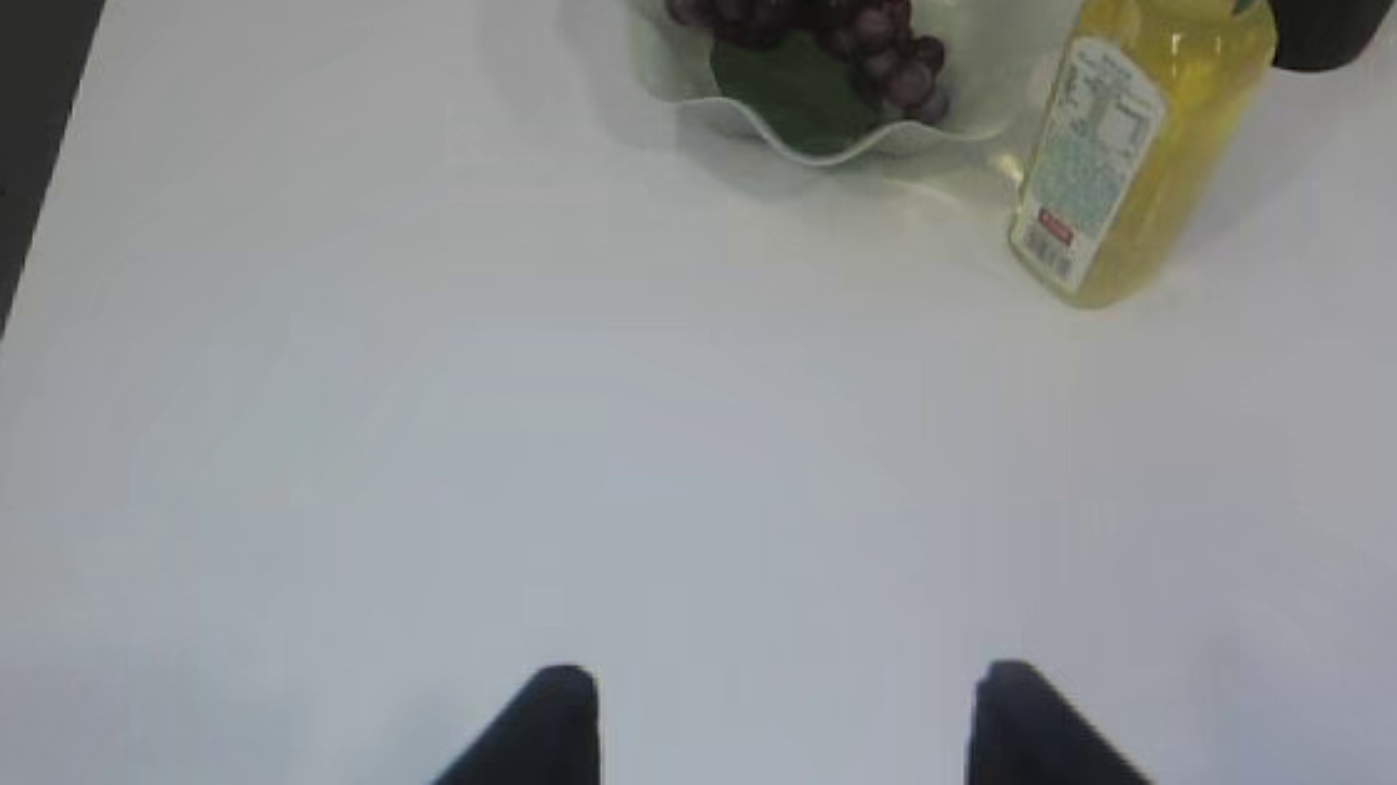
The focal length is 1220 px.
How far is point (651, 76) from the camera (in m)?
0.52
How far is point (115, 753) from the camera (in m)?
0.41
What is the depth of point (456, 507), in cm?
46.4
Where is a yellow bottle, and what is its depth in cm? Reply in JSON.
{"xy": [1174, 36], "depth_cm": 40.1}
